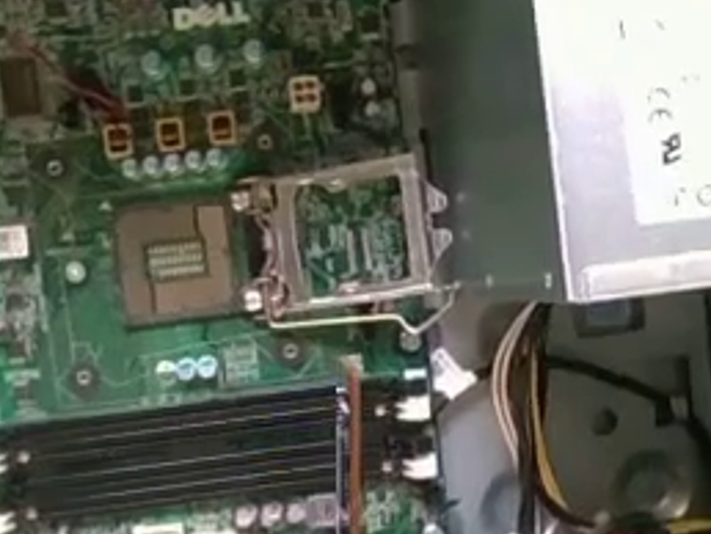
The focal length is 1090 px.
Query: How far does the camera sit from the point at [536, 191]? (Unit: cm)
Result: 27.2 centimeters
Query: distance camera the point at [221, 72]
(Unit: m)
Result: 0.389 meters
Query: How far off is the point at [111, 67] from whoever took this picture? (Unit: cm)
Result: 38.5 centimeters
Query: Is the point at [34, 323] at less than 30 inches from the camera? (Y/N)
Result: Y
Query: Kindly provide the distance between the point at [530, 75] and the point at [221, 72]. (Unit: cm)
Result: 15.4 centimeters
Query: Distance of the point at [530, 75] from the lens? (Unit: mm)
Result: 265 millimeters
